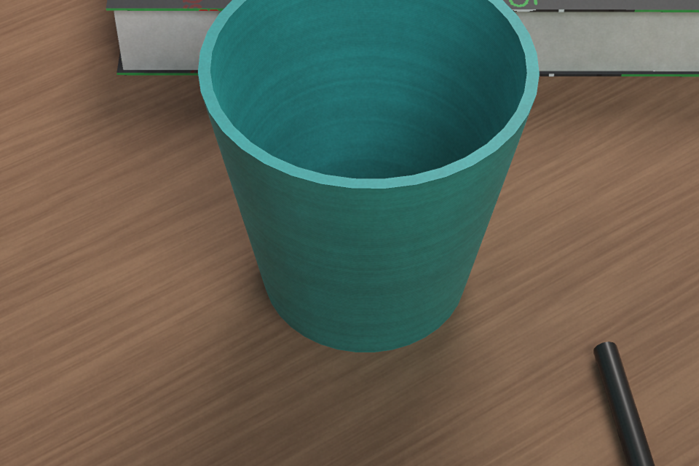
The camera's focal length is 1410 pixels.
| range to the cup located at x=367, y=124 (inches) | 16.0 |
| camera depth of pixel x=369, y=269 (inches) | 13.8 |
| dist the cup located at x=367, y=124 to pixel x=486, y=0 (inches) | 2.4 |
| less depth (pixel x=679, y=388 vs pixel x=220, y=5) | pixel x=679, y=388 |
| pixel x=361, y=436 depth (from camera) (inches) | 14.7 |
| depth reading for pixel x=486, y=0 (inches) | 14.3 |
